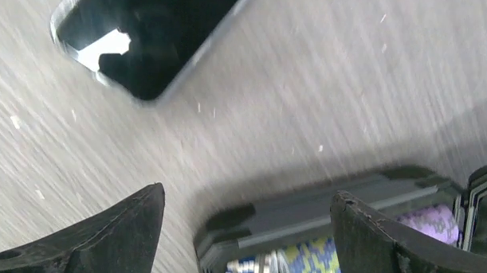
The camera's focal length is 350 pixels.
forward gap from the jaw tips along the approach axis to the phone at (136, 19) ... 0.109 metres
the phone at (136, 19) lateral side vs the fingertips ... left
